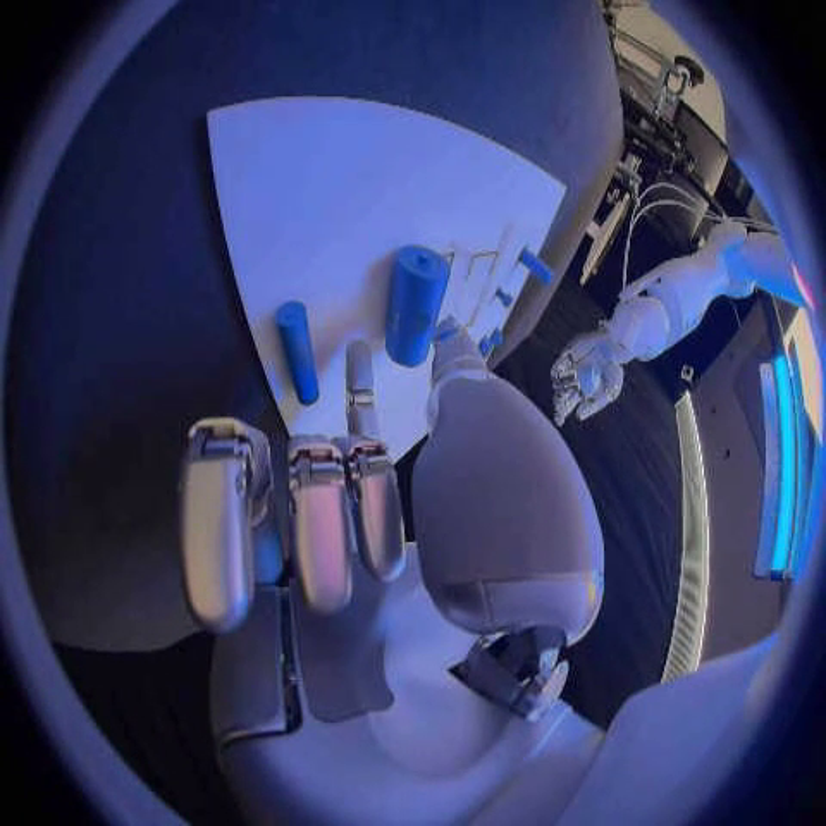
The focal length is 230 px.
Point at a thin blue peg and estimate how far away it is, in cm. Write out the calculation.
Position in the image: (298, 350)
Opposite edges: (288, 301), (305, 405)
Span in pixels = √((305 − 288)² + (405 − 301)²) = 105 px
True span ≈ 4.9 cm
Distance = focal length × true span ÷ span in pixels = 230 × 4.9 ÷ 105 = 10.7 cm
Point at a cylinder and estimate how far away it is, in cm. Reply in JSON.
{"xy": [413, 305], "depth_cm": 12.4}
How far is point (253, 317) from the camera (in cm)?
8.8
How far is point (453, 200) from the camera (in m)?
0.126
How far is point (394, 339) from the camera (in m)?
0.148
